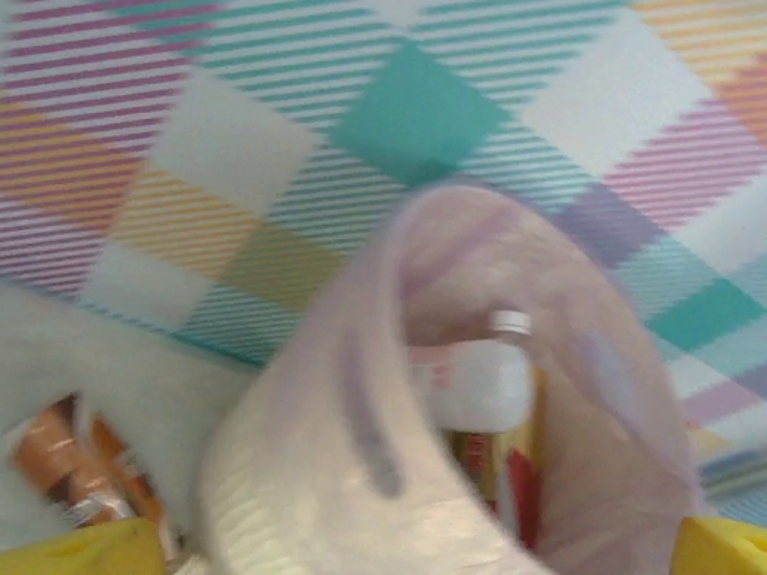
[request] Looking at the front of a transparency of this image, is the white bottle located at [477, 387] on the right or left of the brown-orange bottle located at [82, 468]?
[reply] right
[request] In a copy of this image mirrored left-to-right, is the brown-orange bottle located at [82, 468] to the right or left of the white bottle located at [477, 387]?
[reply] right
